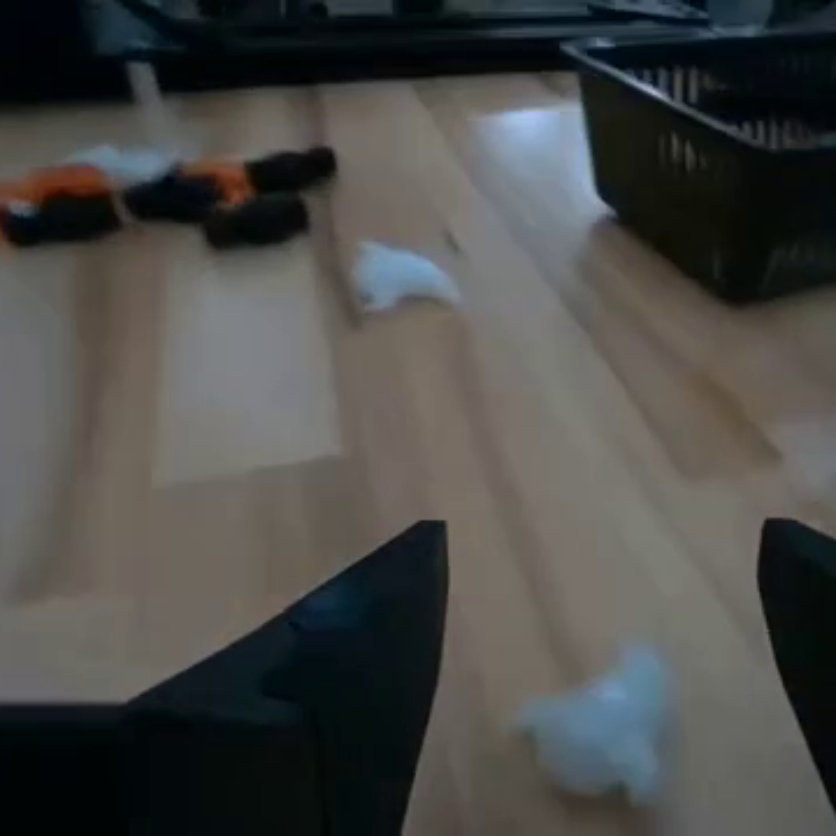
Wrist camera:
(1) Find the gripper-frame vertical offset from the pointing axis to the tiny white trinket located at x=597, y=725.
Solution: down by 0.03 meters
